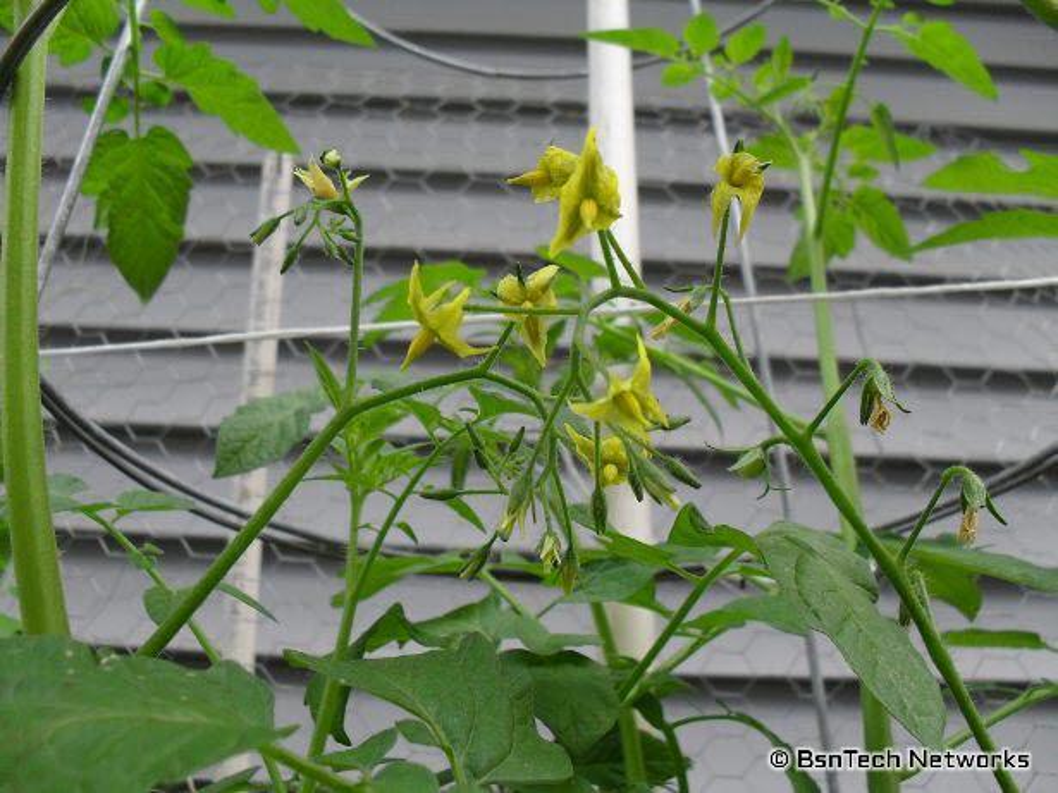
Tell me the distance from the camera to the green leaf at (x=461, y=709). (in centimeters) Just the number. 36.4
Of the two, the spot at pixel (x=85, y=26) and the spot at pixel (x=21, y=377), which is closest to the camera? spot at pixel (x=21, y=377)
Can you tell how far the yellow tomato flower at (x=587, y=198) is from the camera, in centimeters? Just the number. 36.6
